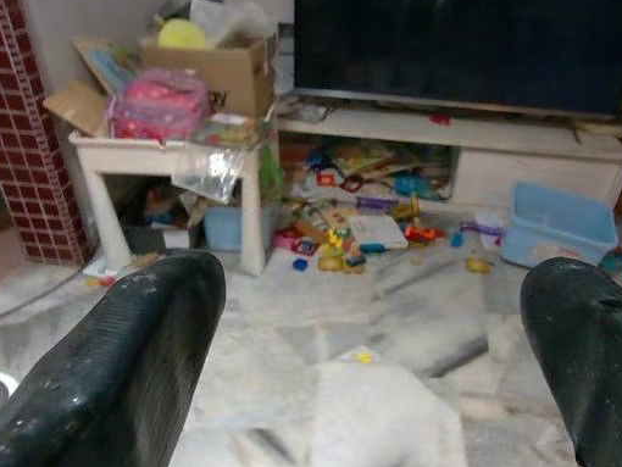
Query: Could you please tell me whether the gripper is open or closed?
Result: It is open.
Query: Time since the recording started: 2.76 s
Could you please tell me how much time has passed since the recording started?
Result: 2.76 s
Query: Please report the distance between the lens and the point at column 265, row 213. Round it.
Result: Close to 1.4 meters.
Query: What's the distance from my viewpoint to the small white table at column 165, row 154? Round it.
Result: It's 1.3 meters away.
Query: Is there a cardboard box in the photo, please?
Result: Yes, there is a cardboard box in the photo.
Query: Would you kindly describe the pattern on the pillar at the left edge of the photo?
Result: It has a grid of dark red tiles separated by pale lines.
